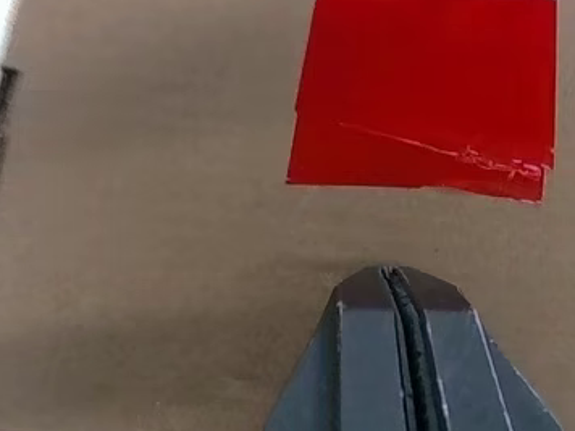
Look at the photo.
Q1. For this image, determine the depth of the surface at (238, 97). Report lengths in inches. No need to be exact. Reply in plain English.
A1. The camera sees the surface at (238, 97) at a depth of 5 inches.

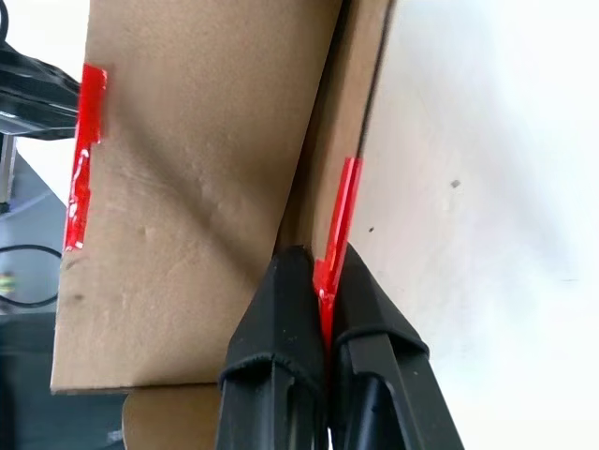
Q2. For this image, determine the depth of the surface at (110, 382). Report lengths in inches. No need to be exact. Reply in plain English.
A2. The camera sees the surface at (110, 382) at a depth of 4 inches.

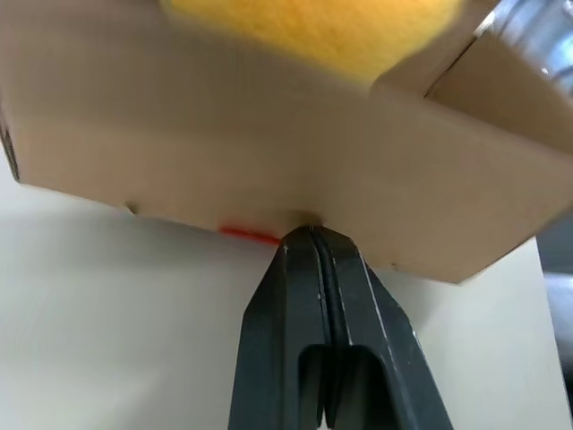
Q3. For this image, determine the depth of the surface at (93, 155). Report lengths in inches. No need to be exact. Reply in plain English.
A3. The camera sees the surface at (93, 155) at a depth of 3 inches.

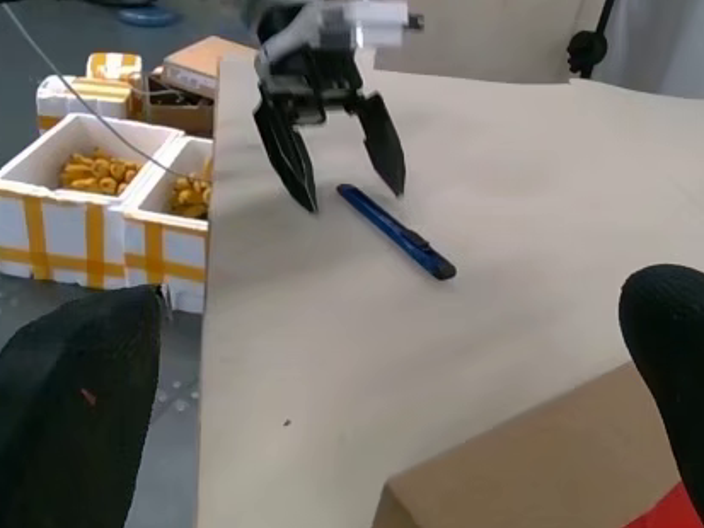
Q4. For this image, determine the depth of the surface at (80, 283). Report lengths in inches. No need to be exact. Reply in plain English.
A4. The camera sees the surface at (80, 283) at a depth of 55 inches.

